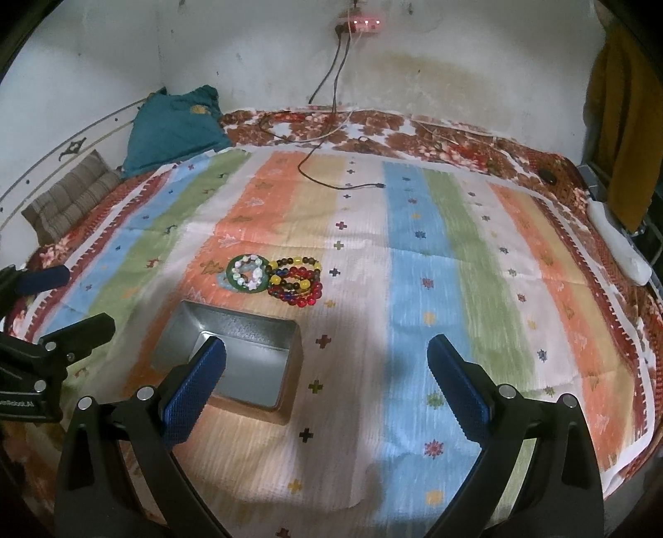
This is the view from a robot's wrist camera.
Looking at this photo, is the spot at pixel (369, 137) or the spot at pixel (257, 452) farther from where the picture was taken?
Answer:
The spot at pixel (369, 137)
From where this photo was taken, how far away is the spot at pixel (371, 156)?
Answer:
~690 millimetres
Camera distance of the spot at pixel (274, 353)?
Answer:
~279 millimetres
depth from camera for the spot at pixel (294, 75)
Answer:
~813 millimetres
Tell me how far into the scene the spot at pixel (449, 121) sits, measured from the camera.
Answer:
~832 millimetres
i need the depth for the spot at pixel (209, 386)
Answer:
~87 millimetres
